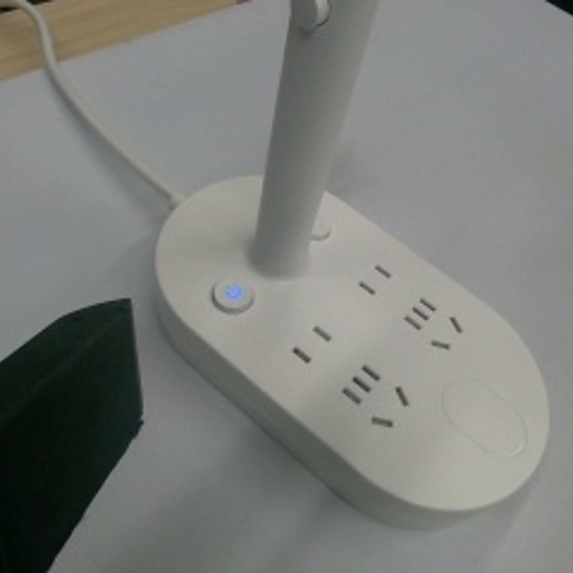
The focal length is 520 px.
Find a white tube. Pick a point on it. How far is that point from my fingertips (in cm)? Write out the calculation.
Where the fingertips would meet: at (366, 321), depth: about 11.4 cm
White tube: at (323, 53), depth: about 13.5 cm
Forward = object depth - fingertip depth = 13.5 - 11.4 = 2.1 cm
Right of the fingertips: about -0.9 cm
Down from the fingertips: about -6.9 cm
Straight-line distance = sqrt(forward^2 + right^2 + down^2) = sqrt(2.1^2 + (-0.9)^2 + (-6.9)^2) = 7.3 cm
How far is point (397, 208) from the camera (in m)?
0.297
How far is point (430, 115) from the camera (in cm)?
35.9
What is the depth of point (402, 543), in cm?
19.2
